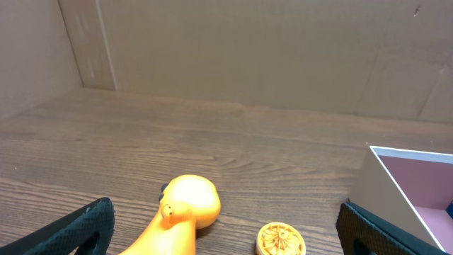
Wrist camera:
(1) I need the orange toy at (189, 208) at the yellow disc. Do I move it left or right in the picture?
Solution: Right.
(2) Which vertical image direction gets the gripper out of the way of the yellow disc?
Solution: Up.
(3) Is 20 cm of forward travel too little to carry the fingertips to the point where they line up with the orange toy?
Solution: Nope.
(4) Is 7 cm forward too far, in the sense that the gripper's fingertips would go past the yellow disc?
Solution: Nope.
